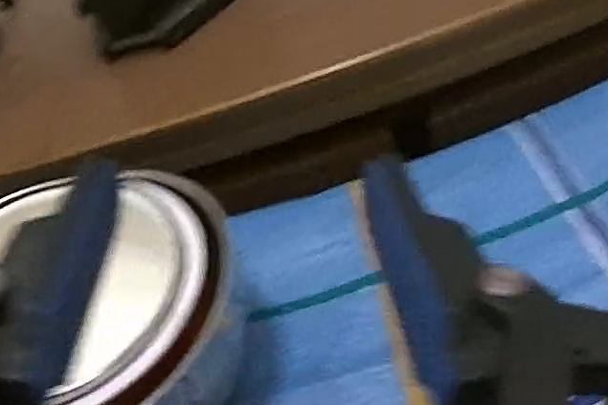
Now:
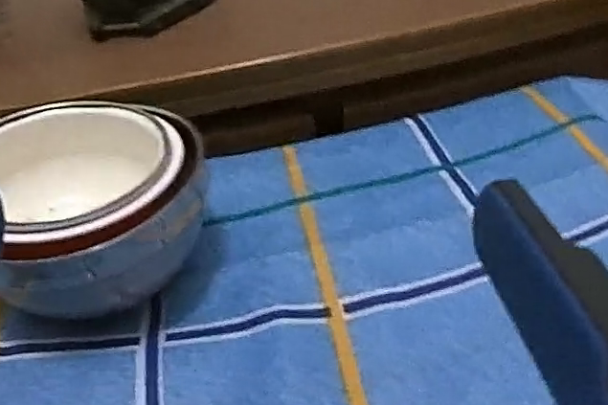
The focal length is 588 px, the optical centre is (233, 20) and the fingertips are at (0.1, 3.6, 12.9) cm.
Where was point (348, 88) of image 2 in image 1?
[430, 91]
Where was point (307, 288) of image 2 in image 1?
out of view
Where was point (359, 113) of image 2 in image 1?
[450, 121]
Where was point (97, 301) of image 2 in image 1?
out of view
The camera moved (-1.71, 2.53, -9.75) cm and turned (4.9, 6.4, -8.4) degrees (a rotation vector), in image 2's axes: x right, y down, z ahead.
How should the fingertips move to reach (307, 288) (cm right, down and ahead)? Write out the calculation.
In image 1: out of view, so can't triangulate
Depth by eye ≈ 23.5 cm
Right of the camera ≈ 3.2 cm
Down from the camera ≈ 11.6 cm
From the fingertips = (right, down, depth) - fingertips = (3.2, 11.6, 23.5) - (0.1, 3.6, 12.9) = (3.1, 8.0, 10.6) cm
Would the fingertips close on that exact spot? no
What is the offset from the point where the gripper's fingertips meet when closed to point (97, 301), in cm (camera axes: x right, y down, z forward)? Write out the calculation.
In image 1: out of view, so can't triangulate
Depth by eye ≈ 21.2 cm
Right of the camera ≈ -5.5 cm
Down from the camera ≈ 11.2 cm
From the fingertips = (right, down, depth) - fingertips = (-5.5, 11.2, 21.2) - (0.1, 3.6, 12.9) = (-5.6, 7.6, 8.3) cm
Would the fingertips close on that exact spot? no
